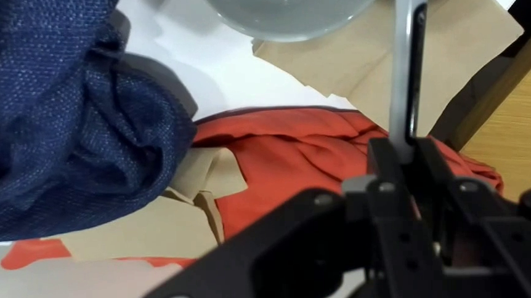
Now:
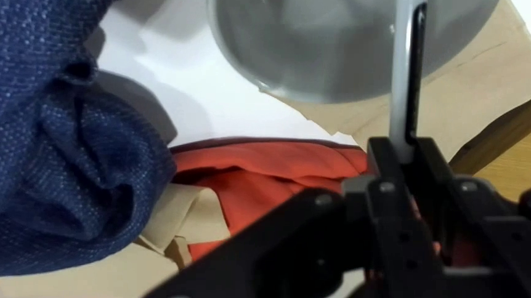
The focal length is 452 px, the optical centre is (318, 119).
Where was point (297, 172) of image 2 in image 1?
[301, 132]
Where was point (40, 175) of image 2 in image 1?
[90, 136]
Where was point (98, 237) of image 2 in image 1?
[138, 189]
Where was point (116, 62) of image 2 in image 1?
[140, 45]
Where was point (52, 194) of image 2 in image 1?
[100, 150]
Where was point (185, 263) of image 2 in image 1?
[212, 216]
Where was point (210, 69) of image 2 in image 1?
[215, 45]
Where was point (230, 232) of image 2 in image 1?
[248, 186]
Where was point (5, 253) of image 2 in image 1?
[70, 212]
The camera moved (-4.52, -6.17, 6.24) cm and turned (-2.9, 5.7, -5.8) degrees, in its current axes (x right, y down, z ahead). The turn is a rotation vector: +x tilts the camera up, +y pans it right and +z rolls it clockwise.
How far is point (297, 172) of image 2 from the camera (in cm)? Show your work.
Match in image 1: (301, 132)
Lens distortion: small
With the camera's turn undone = (301, 132) rotated by (2.9, -5.7, 5.8) degrees = (256, 105)
Disparity in y = 105 − 172 = -67 px
Pixels from centre = 105 − 119 = -14 px
Depth = (focal length × move down − pixels from centre × move ahead) / disparity = (452 × (-6.17) − (-14) × 6.24) / (-67) = (-2788.84 − (-87.36)) / (-67) = -2701.48 / (-67) = 40.3 cm
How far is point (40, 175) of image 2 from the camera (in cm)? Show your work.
Match in image 1: (90, 136)
Lens distortion: small
With the camera's turn undone = (90, 136) rotated by (2.9, -5.7, 5.8) degrees = (31, 87)
Disparity in y = 87 − 175 = -88 px
Pixels from centre = 87 − 119 = -32 px
Depth = (focal length × move down − pixels from centre × move ahead) / disparity = (452 × (-6.17) − (-32) × 6.24) / (-88) = (-2788.84 − (-199.68)) / (-88) = -2589.16 / (-88) = 29.4 cm
